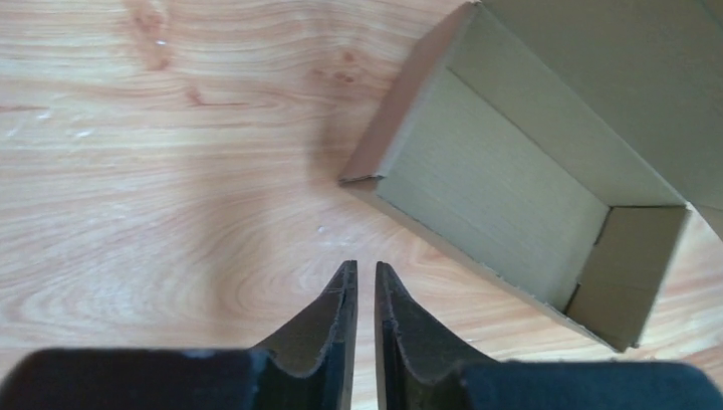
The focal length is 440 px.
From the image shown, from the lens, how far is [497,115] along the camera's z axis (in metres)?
0.252

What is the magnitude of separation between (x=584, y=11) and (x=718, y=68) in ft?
0.152

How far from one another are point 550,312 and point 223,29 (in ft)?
0.759

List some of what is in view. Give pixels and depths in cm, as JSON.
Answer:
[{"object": "paper box", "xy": [509, 189], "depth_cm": 25.9}]

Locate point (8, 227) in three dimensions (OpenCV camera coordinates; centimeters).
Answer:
(-14.2, 0.9, 17.5)

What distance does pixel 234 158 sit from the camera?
0.206 metres

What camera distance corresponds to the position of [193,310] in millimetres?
200

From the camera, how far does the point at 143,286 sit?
19.2 cm

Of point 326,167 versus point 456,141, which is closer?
point 326,167

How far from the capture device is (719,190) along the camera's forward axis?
0.196m

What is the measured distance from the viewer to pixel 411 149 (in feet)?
0.770

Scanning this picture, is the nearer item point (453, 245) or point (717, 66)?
point (717, 66)

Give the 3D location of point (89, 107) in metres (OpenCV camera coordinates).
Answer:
(-0.114, -0.041, 0.184)

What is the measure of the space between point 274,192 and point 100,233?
0.251 feet

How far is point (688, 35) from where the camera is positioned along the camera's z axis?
133 mm

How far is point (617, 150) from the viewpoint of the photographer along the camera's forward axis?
0.732ft

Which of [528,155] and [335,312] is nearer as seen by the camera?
[335,312]

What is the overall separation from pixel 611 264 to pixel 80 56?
0.986 feet
